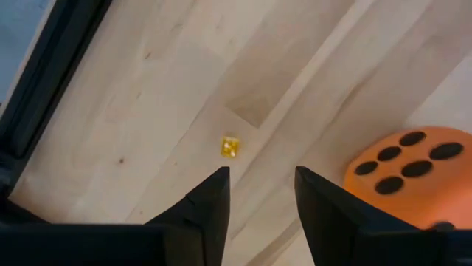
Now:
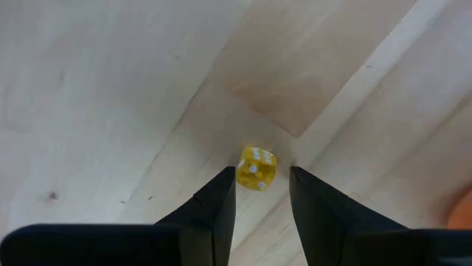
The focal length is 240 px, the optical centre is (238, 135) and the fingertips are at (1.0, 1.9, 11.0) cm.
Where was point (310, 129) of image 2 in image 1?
[264, 123]
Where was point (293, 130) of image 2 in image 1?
[255, 124]
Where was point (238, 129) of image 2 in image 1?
[224, 124]
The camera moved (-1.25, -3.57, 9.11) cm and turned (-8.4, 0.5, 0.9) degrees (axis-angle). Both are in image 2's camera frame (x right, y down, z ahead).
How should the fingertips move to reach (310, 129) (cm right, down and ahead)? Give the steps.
Same point in image 1: (264, 123)
Lens distortion: small
Without the rotation = (264, 123) rotated by (8.4, -0.5, -0.9) degrees = (262, 87)
Shift in x = 262 - 310 = -48 px
Pixels from centre = 262 - 238 = 24 px
Depth = (focal length * move right - pixels from centre * move ahead) / shift = (240 * (-1.25) - 24 * 9.11) / (-48) = (-300 - 218.64) / (-48) = -518.64 / (-48) = 10.8 cm
Right of the camera = (x - centre x) * depth / focal length = (310 - 238) * 10.8 / 240 = 3.2 cm
Down from the camera = (y - centre y) * depth / focal length = (129 - 135) * 10.8 / 240 = -0.3 cm
From the fingertips = (right, down, depth) - fingertips = (3.2, -0.3, 10.8) - (1.0, 1.9, 11.0) = (2.2, -2.2, -0.2) cm
Between the fingers? no
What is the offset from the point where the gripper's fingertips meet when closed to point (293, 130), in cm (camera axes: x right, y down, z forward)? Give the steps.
Same point in image 1: (255, 124)
Lens distortion: small
Without the rotation = (255, 124) rotated by (8.4, -0.5, -0.9) degrees = (253, 88)
Shift in y = 88 - 130 = -42 px
Pixels from centre = 88 - 135 = -47 px
Depth = (focal length * move down - pixels from centre * move ahead) / shift = (240 * (-3.57) - (-47) * 9.11) / (-42) = (-856.8 - (-428.17)) / (-42) = -428.63 / (-42) = 10.2 cm
Right of the camera = (x - centre x) * depth / focal length = (293 - 238) * 10.2 / 240 = 2.3 cm
Down from the camera = (y - centre y) * depth / focal length = (130 - 135) * 10.2 / 240 = -0.2 cm
From the fingertips = (right, down, depth) - fingertips = (2.3, -0.2, 10.2) - (1.0, 1.9, 11.0) = (1.3, -2.1, -0.8) cm
Between the fingers? no
